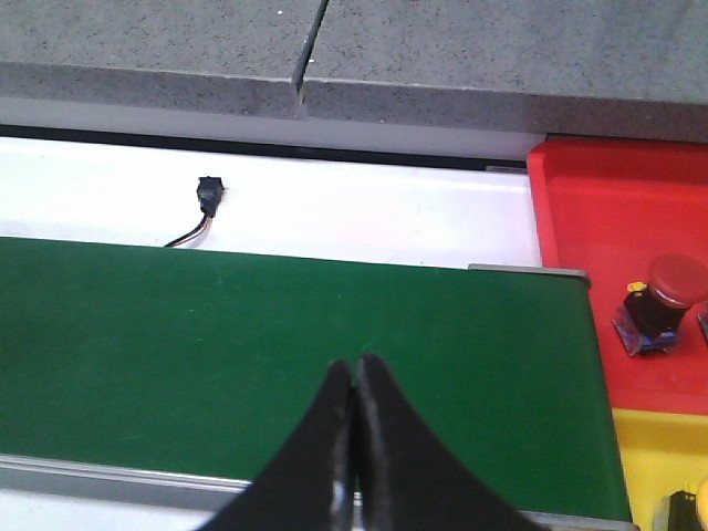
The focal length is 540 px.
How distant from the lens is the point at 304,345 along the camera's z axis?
13.06 inches

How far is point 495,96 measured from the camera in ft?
1.469

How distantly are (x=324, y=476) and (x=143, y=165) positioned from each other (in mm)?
516

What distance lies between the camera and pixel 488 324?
338mm

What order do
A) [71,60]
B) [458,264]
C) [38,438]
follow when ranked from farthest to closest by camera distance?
[71,60], [458,264], [38,438]

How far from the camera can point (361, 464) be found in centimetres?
9.5

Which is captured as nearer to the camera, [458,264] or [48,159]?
[458,264]

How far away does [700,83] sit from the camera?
17.51 inches

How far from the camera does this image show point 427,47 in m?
0.485

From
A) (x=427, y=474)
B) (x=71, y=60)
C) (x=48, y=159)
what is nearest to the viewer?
(x=427, y=474)

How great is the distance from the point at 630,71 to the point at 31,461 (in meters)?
0.508

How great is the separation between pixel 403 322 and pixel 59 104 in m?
0.408

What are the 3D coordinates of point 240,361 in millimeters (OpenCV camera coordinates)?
(-66, 65, 326)

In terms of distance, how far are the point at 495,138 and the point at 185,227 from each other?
0.949ft

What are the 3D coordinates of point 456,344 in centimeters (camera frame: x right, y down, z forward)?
(6.4, 5.6, 33.0)

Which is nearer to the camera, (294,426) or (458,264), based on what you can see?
(294,426)

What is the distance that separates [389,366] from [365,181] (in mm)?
235

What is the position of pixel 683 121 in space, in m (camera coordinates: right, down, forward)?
(0.266, -0.105, 0.440)

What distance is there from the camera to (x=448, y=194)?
50.3 centimetres

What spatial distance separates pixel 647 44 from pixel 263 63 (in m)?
0.337

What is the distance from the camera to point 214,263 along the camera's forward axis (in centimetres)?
37.0

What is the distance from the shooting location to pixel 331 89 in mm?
461

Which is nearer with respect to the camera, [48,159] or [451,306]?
[451,306]
